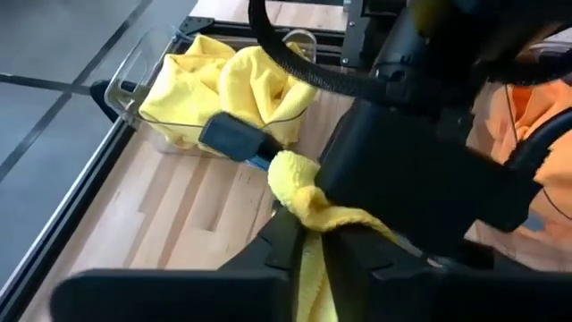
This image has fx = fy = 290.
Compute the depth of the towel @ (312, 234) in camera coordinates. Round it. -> Roughly 10 cm.
